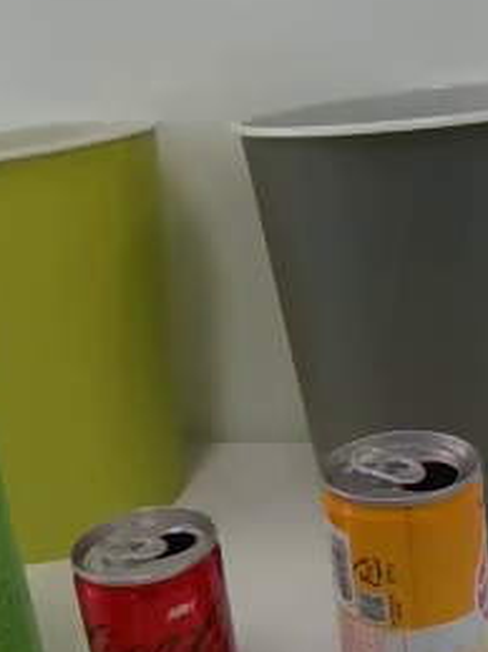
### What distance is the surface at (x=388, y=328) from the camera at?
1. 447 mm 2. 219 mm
1

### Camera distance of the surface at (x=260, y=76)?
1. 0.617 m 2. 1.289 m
1

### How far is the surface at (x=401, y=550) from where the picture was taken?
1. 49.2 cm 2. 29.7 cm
2

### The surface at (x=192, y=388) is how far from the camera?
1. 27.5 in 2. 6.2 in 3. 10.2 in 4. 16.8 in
1

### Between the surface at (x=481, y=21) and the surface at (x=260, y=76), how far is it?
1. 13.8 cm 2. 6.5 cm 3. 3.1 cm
1

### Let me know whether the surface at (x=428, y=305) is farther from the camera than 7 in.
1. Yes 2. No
1

